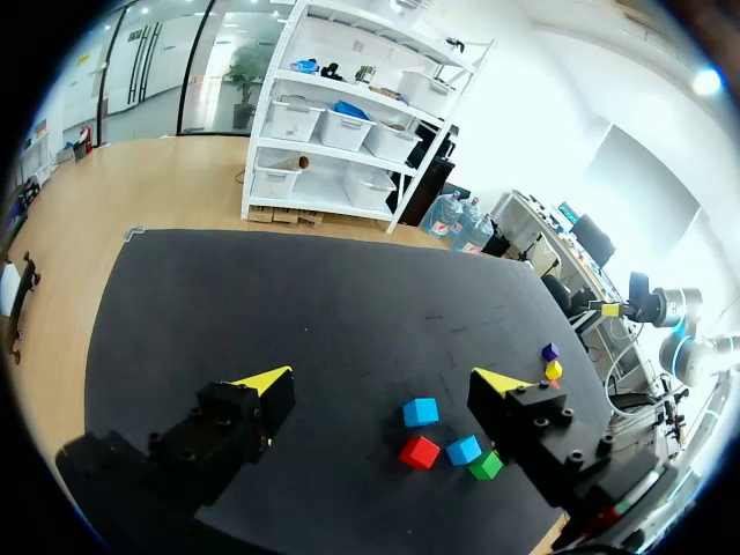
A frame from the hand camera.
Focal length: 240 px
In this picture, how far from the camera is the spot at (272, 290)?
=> 0.311 meters
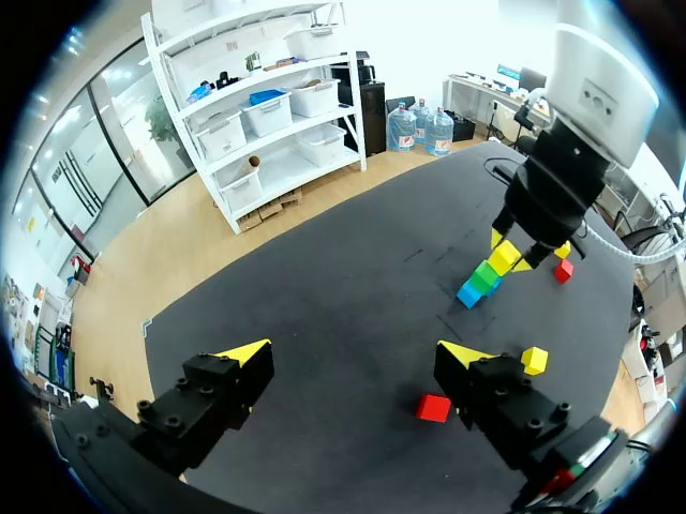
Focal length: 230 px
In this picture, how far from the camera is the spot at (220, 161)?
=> 1.042 meters
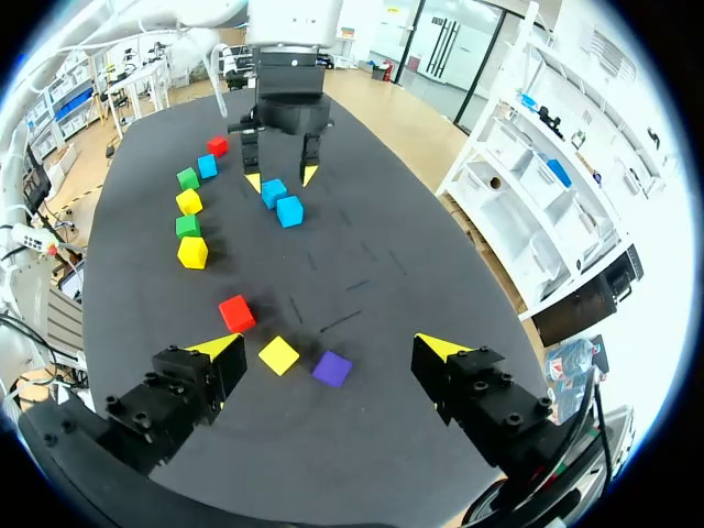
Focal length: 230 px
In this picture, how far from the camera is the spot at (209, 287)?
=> 0.262 meters
